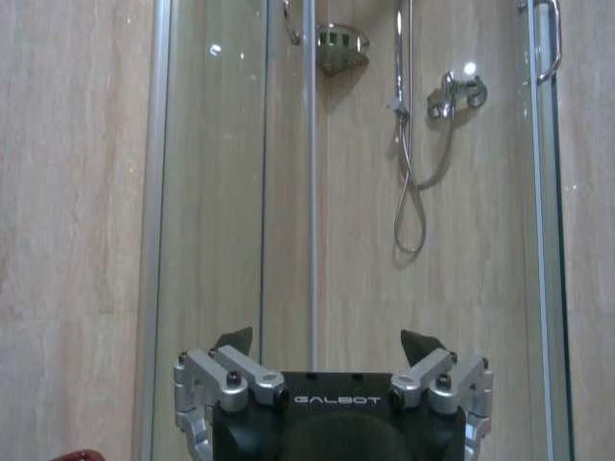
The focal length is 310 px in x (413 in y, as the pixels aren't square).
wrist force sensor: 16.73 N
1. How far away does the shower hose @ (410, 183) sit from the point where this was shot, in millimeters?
1261 millimetres
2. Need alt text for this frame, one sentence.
A robot gripper faces a glass-doored enclosure with metal fixtures on the wall.
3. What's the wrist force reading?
16.73 N
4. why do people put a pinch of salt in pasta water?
It seasons the pasta as it cooks.
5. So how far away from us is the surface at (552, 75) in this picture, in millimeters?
708 millimetres
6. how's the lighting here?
Dim, with a few bright reflections
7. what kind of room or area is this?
It's a shower area with beige, stone-look walls.
